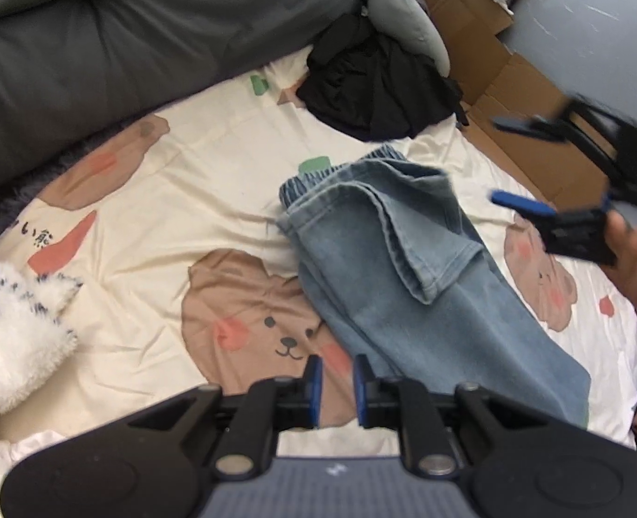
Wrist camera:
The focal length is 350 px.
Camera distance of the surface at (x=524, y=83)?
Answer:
59.6 cm
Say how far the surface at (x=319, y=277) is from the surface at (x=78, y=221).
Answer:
26.0 cm
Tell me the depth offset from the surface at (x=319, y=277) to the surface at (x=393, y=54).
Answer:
16.7 cm
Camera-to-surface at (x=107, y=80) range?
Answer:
29.7 cm
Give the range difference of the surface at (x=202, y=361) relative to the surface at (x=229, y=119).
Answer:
-15.1 cm
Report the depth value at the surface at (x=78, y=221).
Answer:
29.2 cm
